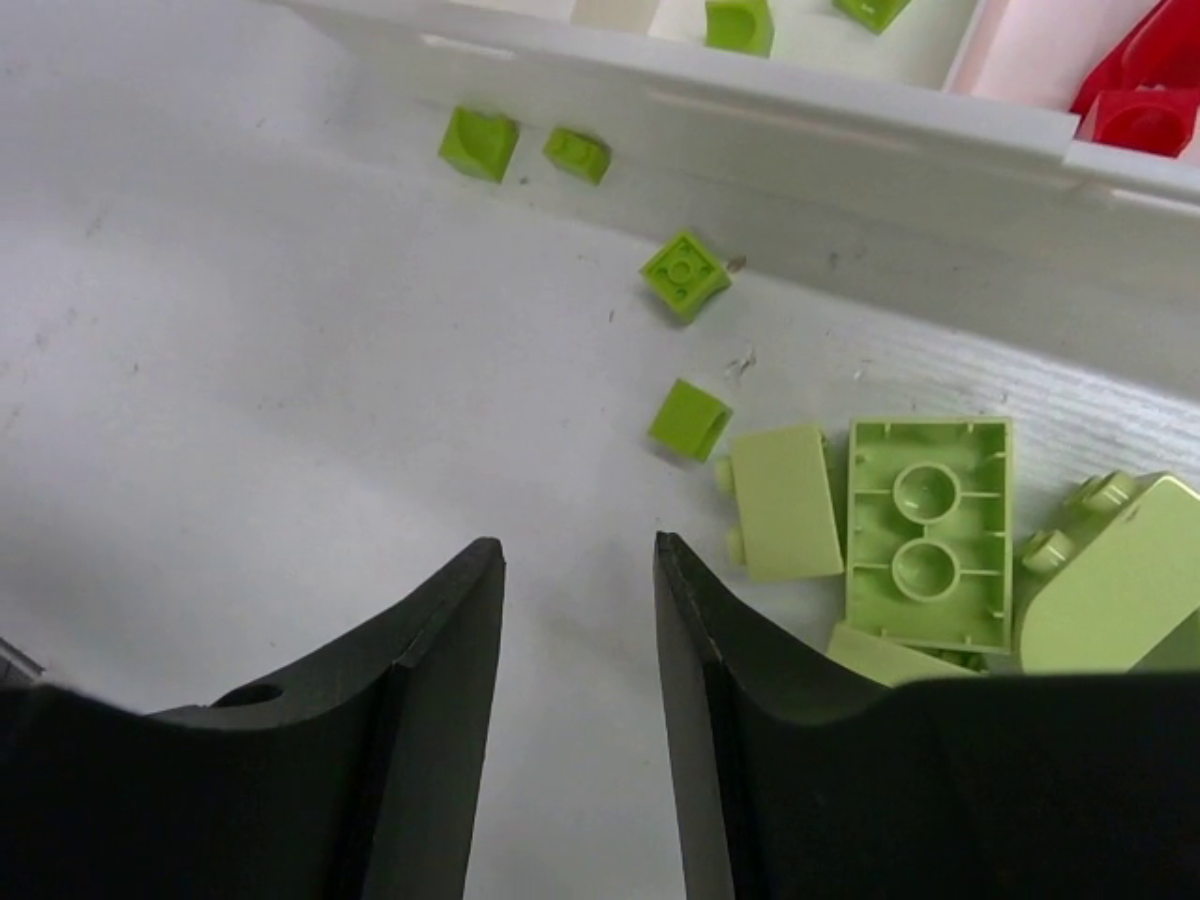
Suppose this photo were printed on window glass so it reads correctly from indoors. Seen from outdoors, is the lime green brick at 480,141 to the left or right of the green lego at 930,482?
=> right
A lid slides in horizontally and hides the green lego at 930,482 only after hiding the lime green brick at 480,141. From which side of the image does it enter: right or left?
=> left
